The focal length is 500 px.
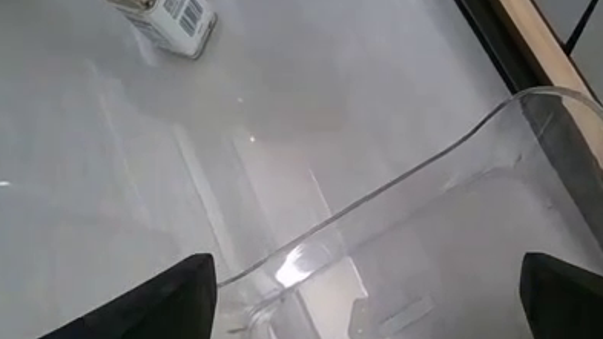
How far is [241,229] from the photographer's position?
36.3 centimetres

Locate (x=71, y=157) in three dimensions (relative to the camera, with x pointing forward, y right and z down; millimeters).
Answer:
(410, -185, -9)

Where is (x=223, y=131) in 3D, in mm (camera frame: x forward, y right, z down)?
(385, -59, -29)

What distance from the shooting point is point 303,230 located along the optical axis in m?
0.353

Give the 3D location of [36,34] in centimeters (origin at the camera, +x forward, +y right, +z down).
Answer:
(44.8, -23.1, -11.8)

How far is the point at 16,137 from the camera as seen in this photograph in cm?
42.7

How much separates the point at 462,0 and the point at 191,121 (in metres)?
0.221

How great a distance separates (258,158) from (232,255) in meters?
0.073

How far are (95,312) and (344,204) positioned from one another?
28.0cm

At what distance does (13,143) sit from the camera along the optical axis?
1.397 ft

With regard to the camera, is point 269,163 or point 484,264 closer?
point 484,264

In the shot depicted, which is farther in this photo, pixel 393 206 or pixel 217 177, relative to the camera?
pixel 217 177

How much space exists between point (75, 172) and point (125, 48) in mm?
110

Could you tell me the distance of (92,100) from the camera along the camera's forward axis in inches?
16.45

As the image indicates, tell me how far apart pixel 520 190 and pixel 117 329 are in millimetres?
307

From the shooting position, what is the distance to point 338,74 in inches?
14.74

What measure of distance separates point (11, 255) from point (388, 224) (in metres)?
0.298

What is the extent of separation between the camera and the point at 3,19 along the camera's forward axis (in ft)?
1.510

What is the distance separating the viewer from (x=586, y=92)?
32.2 cm

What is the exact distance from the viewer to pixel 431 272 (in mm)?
326

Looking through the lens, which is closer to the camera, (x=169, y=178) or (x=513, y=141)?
(x=513, y=141)
